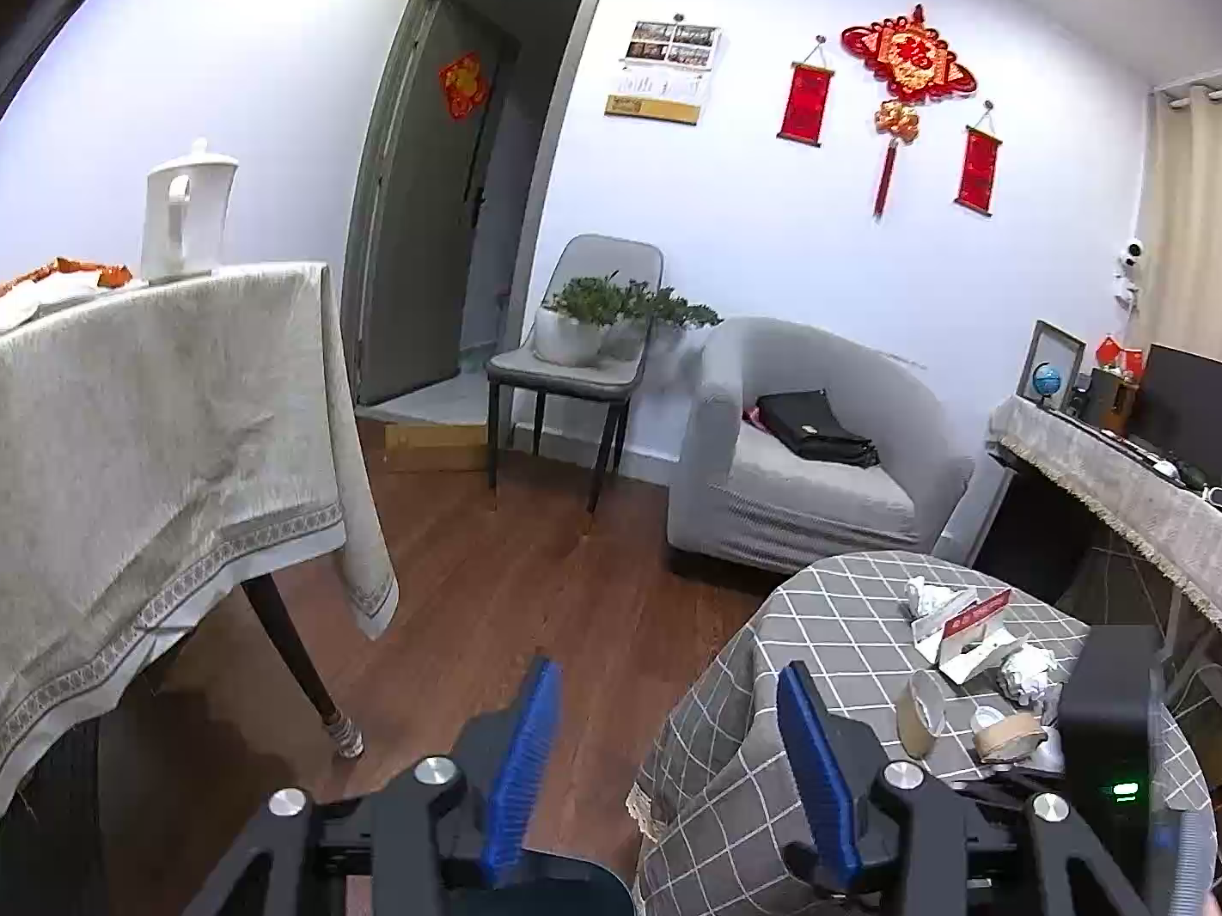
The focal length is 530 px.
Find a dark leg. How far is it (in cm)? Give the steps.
Location: (613, 411)
Edges: (589, 513), (615, 404)
Apparent size = sqrt((615 - 589)^2 + (513 - 404)^2) = 112 px
Physical size ≈ 31.2 cm
Distance from the camera = focal length * physical size / apparent size = 530 * 31.2 / 112 = 147.6 cm
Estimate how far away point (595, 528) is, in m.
1.52
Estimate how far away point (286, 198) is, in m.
1.20
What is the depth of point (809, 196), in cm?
140.1
